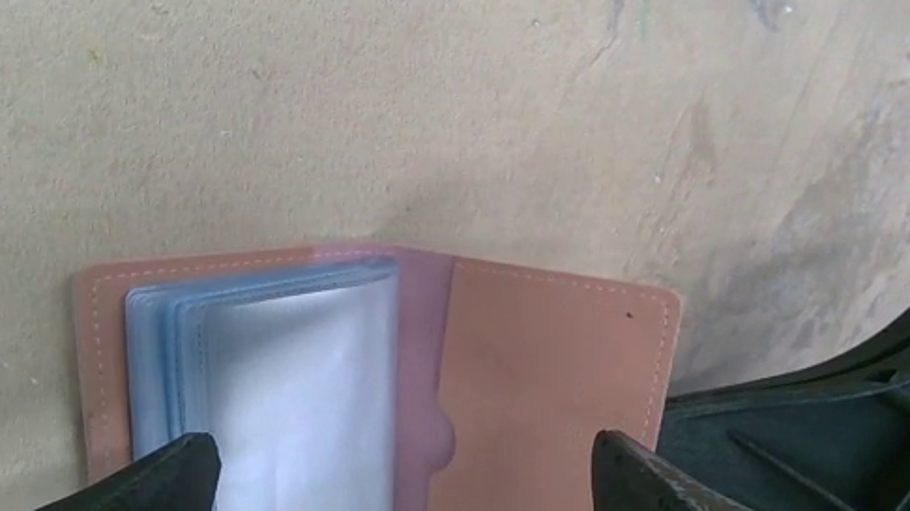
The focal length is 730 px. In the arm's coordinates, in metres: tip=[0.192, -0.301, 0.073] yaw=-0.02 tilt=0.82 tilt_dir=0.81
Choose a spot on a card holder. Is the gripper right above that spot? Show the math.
Card holder: pixel (521, 360)
Where the gripper would land: (300, 385)
Error right in the picture ≈ 0.051 m
Error up in the picture ≈ 0.004 m
Picture right, in the arm's axes = (cos(yaw), sin(yaw)) = (cos(-0.02), sin(-0.02)) = (1.000, -0.020)
Picture up, in the arm's axes = (-sin(yaw), cos(yaw)) = (0.020, 1.000)
Move = error right × picture right + error up × picture up = 0.051 × (1.000, -0.020) + 0.004 × (0.020, 1.000) = (0.051, 0.003) m
New position = tip + move = (0.192, -0.301) + (0.051, 0.003) = (0.243, -0.298) m
Distance to move = √(0.051² + 0.003²) = 0.051 m
Lined up (within 0.02 m)? 0.051 ≥ 0.02, so no
